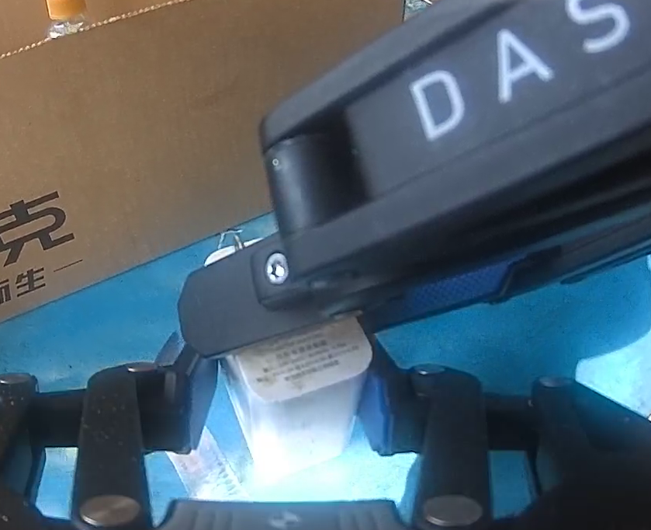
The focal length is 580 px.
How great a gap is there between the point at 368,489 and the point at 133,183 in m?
0.143

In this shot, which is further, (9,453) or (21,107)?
(21,107)

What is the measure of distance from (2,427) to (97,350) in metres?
0.149

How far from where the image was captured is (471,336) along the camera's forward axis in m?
0.230

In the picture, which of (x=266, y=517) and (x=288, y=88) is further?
(x=288, y=88)

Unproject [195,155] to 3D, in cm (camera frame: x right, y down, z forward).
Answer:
(-5.2, -4.3, 22.4)

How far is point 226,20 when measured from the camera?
0.189 m

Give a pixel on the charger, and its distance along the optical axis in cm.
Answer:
(295,392), 12.4 cm

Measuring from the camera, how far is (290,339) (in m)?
0.130

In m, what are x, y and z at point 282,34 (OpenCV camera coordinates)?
(-0.015, -0.087, 0.207)

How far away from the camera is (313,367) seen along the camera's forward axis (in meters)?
0.127

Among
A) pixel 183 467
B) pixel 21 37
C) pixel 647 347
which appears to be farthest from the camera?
pixel 21 37

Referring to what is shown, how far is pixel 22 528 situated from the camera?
0.055m

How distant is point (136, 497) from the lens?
0.066 m

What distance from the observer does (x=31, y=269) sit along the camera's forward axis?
0.215 meters

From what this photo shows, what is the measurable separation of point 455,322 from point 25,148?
17.7 cm

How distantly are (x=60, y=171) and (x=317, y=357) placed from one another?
0.125 metres

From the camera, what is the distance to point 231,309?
0.375 ft
